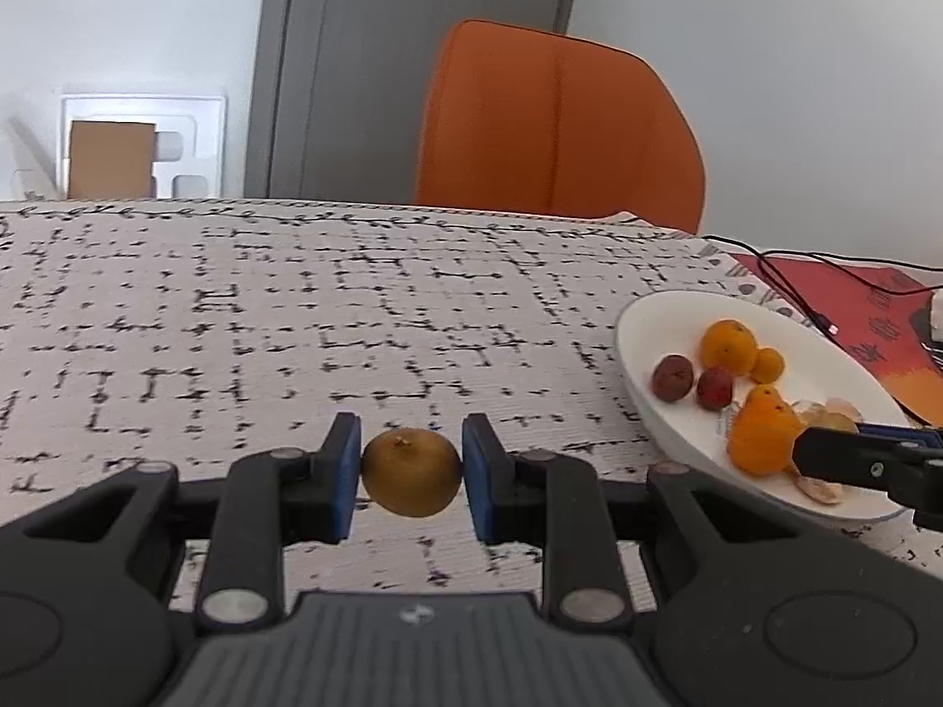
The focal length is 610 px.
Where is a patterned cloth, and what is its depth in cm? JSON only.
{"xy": [54, 344], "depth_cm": 27.2}
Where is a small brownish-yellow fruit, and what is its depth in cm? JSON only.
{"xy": [410, 466], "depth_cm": 12.4}
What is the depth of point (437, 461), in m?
0.125
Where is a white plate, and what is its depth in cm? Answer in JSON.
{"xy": [664, 322], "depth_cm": 35.3}
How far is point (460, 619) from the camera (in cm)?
5.7
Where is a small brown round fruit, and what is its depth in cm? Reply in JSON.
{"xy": [673, 378], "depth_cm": 31.1}
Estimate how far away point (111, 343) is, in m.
0.283
